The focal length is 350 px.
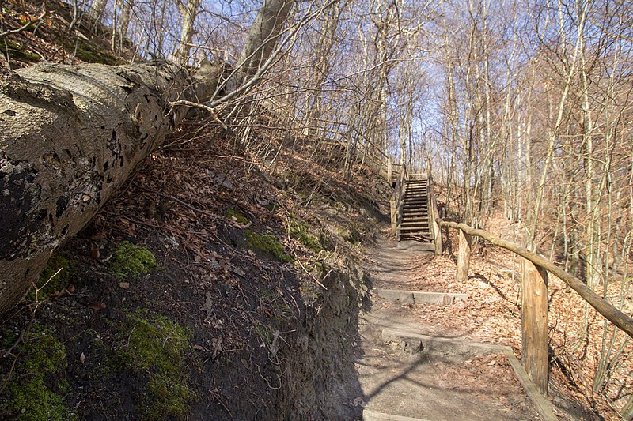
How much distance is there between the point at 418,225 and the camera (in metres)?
11.6

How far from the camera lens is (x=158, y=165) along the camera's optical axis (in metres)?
3.52

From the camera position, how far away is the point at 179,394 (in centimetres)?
186

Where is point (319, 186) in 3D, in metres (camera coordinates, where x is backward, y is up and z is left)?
(-8.81, 0.60, -0.07)

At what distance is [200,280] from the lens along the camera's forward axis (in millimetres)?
2725

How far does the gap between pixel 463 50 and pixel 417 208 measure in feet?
18.2

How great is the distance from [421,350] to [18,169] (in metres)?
4.18

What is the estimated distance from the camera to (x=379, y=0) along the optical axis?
12469 mm

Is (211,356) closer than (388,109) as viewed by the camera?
Yes

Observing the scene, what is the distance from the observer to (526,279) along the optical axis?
3.52 m

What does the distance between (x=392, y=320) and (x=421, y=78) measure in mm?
16159

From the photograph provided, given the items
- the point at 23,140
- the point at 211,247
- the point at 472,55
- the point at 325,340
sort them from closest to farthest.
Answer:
the point at 23,140, the point at 211,247, the point at 325,340, the point at 472,55

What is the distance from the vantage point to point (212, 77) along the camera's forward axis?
191 inches

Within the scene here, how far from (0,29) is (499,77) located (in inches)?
710

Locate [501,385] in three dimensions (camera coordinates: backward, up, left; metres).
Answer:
(-3.52, -1.77, -1.86)

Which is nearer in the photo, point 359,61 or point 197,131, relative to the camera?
point 197,131

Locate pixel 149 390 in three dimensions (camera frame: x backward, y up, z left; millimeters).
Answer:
(-1769, -913, 843)

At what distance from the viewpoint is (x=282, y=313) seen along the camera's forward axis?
3.21 metres

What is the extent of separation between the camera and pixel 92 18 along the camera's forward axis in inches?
257

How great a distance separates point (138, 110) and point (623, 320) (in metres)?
3.67

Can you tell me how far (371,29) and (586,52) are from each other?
27.0ft

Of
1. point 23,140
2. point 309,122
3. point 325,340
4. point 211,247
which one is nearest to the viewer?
point 23,140

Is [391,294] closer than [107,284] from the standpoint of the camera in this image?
No
